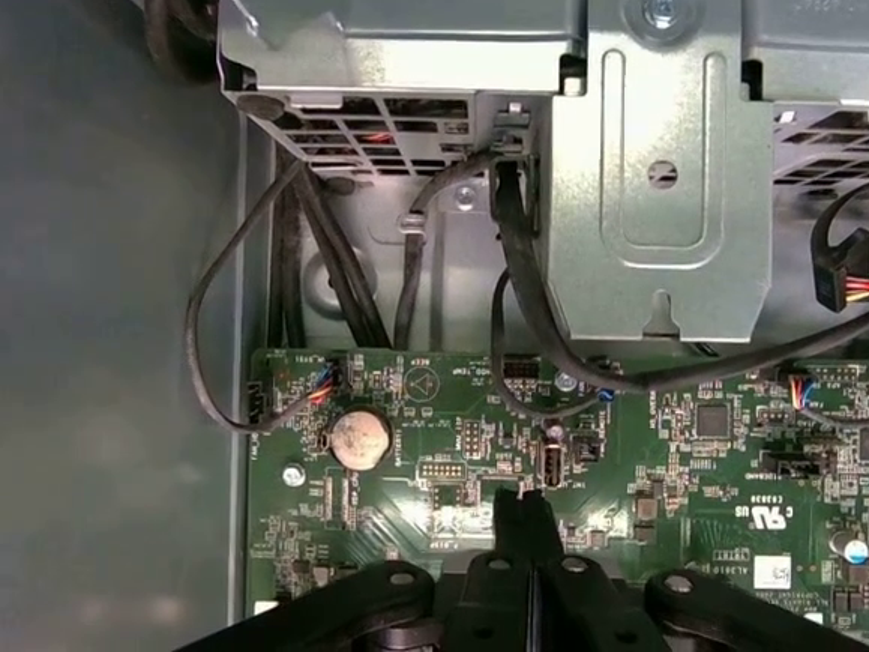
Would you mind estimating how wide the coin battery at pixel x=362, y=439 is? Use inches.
0.8 in

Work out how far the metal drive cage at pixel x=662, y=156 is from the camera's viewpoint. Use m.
0.129 m

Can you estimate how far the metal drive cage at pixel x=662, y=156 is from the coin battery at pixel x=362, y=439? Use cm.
13.5 cm

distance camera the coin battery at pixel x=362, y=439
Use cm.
20.4 cm

